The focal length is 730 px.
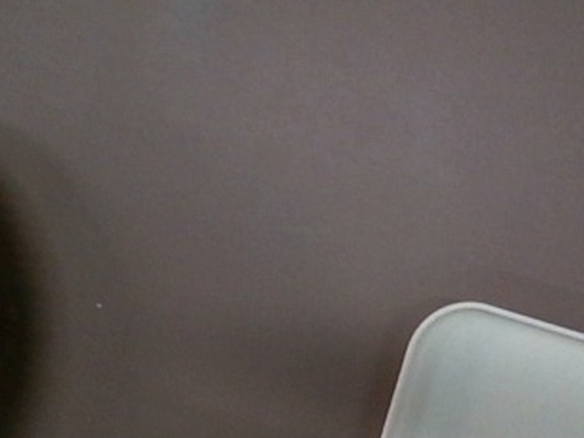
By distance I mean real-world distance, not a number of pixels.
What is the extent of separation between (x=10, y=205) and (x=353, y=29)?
21.6cm

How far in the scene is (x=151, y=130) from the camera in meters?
0.418

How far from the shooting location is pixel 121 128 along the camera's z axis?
42.1 centimetres

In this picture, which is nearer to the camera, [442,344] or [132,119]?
[442,344]

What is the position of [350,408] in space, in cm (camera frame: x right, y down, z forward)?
(3.2, 10.4, 39.5)

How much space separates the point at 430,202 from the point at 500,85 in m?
0.073

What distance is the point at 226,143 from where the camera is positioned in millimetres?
410

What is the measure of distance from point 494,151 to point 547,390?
0.131m

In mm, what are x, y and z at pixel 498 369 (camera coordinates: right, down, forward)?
(111, 81, 379)

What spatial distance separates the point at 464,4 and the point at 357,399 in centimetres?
22.1

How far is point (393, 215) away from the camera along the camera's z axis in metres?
0.393

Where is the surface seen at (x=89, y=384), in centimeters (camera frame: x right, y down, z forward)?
(-11.3, 9.4, 42.0)

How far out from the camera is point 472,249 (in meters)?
0.385

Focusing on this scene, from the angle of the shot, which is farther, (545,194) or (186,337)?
(186,337)

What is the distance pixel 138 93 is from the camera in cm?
42.0

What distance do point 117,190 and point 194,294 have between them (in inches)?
2.83

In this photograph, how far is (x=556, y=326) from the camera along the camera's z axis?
14.80 inches

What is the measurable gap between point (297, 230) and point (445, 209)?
82 mm

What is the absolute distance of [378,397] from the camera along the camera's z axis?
15.44 inches

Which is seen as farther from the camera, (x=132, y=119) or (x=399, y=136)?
(x=132, y=119)

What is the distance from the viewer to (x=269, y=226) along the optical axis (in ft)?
1.329
